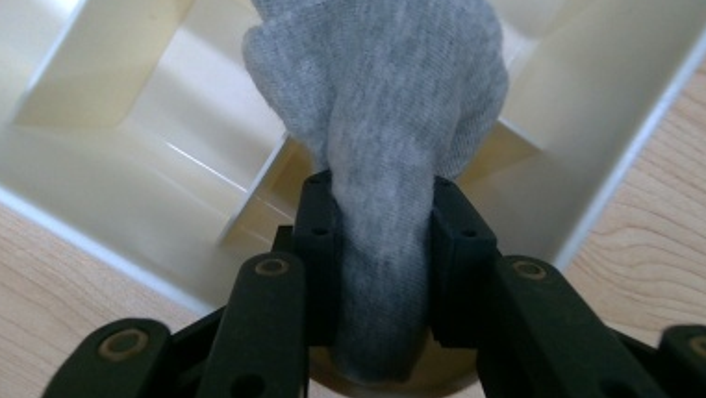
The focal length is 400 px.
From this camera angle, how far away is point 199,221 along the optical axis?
0.11 meters

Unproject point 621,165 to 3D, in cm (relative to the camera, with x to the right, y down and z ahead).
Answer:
(4.9, -0.6, 7.5)

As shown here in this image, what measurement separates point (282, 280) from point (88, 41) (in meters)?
0.09

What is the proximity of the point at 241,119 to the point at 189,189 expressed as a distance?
0.03 meters

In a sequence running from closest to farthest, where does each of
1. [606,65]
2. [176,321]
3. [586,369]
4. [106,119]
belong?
1. [586,369]
2. [606,65]
3. [106,119]
4. [176,321]

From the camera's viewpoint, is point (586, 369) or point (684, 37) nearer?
point (586, 369)

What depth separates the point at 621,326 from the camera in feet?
0.53

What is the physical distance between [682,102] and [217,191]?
0.579ft

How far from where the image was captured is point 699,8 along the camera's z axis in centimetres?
7.9

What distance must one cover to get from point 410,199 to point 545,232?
29mm

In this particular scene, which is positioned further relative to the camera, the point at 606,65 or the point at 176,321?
the point at 176,321

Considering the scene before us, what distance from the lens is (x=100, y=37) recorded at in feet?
0.34

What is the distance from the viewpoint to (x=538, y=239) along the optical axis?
8.1cm

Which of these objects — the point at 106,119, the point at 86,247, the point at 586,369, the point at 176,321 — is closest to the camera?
the point at 586,369

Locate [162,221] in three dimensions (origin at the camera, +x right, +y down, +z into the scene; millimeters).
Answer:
(-47, 5, 97)

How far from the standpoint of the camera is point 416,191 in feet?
0.27

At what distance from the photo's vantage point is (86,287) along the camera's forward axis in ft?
0.49

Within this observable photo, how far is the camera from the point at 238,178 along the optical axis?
145mm

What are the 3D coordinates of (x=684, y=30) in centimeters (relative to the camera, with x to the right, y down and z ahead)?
(6.4, -3.3, 7.9)

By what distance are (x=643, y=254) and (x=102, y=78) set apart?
0.661ft

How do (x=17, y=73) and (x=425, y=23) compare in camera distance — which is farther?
(x=17, y=73)

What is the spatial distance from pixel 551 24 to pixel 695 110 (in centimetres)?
6.7

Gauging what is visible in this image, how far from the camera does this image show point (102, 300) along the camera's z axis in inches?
5.86
